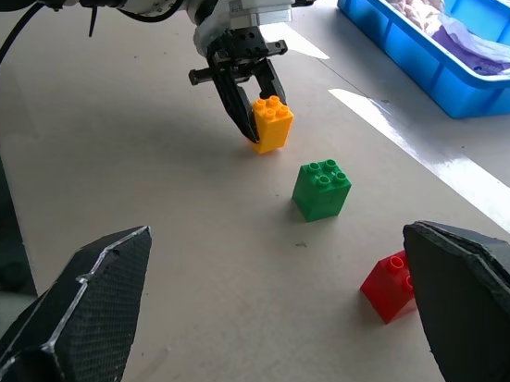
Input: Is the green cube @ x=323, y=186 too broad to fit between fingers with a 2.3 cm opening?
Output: yes
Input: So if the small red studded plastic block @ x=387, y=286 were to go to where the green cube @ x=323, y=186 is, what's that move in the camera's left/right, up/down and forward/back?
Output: 3.3 cm left / 6.6 cm up / 4.1 cm forward
